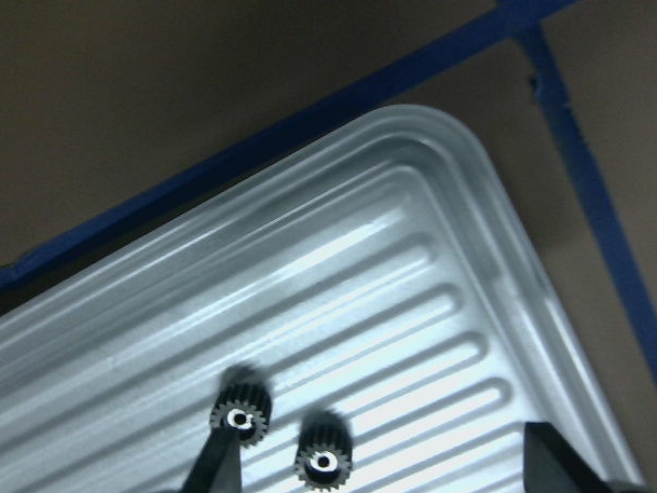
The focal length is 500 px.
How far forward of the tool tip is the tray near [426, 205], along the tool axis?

1.9 centimetres

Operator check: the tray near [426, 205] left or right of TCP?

Right

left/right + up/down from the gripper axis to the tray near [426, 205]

1.7 centimetres right; 7.6 centimetres up

